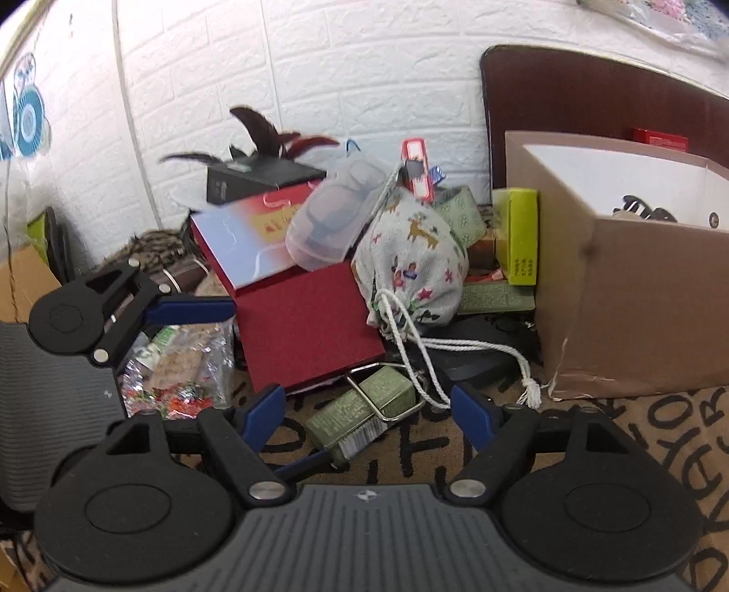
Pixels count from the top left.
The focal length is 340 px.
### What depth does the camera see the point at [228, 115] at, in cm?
around 43.7 centimetres

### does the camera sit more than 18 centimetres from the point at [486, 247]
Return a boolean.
true

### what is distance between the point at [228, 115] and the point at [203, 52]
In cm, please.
around 12.8 centimetres

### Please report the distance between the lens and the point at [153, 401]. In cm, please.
around 18.1 centimetres

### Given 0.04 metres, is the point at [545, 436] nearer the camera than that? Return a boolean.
false

